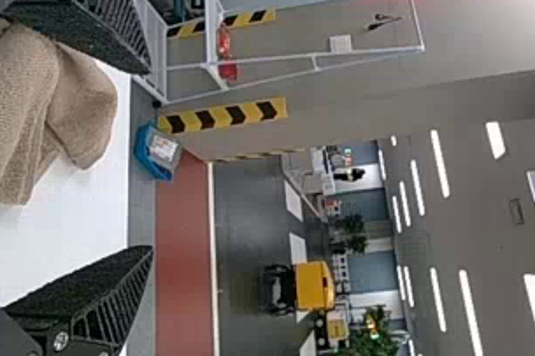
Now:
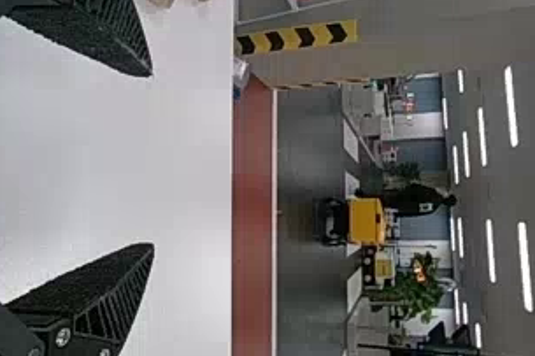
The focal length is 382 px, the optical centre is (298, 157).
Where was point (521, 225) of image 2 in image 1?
[463, 273]
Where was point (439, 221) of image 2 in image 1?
[387, 271]
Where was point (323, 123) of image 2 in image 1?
[263, 186]
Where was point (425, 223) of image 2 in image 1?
[373, 274]
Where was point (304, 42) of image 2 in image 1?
[235, 120]
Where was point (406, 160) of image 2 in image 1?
[349, 212]
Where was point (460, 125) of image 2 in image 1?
[397, 176]
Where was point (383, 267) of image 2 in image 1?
[336, 328]
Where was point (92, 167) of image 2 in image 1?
out of view
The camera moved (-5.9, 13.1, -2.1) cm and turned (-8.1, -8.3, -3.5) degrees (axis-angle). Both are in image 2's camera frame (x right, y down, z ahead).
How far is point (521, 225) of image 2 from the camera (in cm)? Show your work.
In image 1: (463, 273)
Lens distortion: small
Corrected for the turn = (463, 273) rotated by (8.1, 8.3, 3.5) degrees = (520, 234)
Disparity in y = 234 - 225 = 9 px, too small to triangulate
Depth ~ 562.4 cm
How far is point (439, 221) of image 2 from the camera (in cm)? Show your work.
In image 1: (387, 271)
Lens distortion: small
Corrected for the turn = (387, 271) rotated by (8.1, 8.3, 3.5) degrees = (438, 225)
Disparity in y = 225 - 221 = 4 px, too small to triangulate
Depth ~ 1189.1 cm
